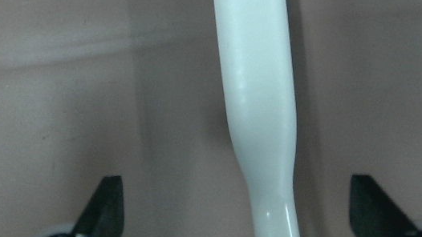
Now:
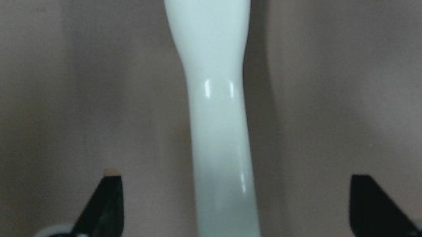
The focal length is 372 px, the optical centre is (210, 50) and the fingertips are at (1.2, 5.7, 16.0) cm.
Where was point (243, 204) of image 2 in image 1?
out of view
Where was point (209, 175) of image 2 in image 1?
out of view
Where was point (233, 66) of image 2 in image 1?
[285, 187]
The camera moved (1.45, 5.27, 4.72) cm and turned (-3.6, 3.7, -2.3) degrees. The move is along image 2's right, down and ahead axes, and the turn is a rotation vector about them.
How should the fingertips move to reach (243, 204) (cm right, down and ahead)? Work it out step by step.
Same point in image 1: out of view, so can't triangulate
Depth by eye ≈ 15.5 cm
Right of the camera = (x - centre x) × depth / focal length = (243 - 210) × 15.5 / 372 = 1.4 cm
Down from the camera = (y - centre y) × depth / focal length = (204 - 50) × 15.5 / 372 = 6.4 cm
From the fingertips = (right, down, depth) - fingertips = (1.4, 6.4, 15.5) - (1.2, 5.7, 16.0) = (0.2, 0.7, -0.5) cm
Between the fingers? yes
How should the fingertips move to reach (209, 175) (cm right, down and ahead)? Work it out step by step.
Same point in image 1: out of view, so can't triangulate
Depth by eye ≈ 15.4 cm
Right of the camera = (x - centre x) × depth / focal length = (209 - 210) × 15.4 / 372 = 0.0 cm
Down from the camera = (y - centre y) × depth / focal length = (175 - 50) × 15.4 / 372 = 5.2 cm
From the fingertips = (right, down, depth) - fingertips = (0.0, 5.2, 15.4) - (1.2, 5.7, 16.0) = (-1.2, -0.5, -0.6) cm
Between the fingers? yes
